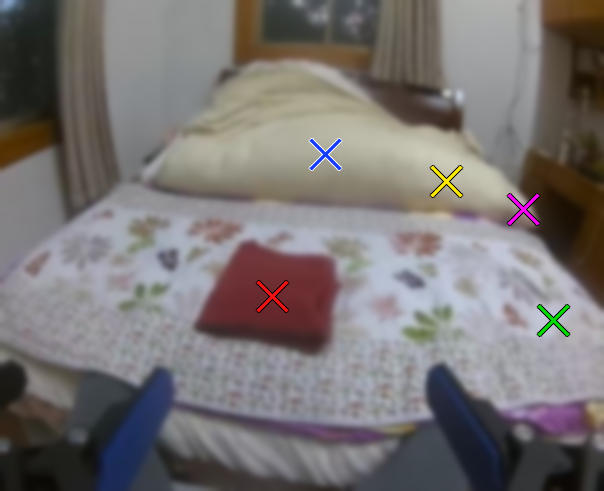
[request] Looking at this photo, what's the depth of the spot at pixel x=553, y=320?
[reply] 0.541 m.
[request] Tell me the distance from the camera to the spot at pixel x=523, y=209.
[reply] 1.054 m.
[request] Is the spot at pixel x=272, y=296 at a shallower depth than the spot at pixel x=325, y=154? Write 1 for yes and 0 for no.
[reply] 1
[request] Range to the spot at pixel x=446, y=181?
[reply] 1.053 m.
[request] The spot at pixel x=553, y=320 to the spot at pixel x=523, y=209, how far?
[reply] 0.688 m.
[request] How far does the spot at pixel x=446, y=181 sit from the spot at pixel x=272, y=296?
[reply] 0.832 m.
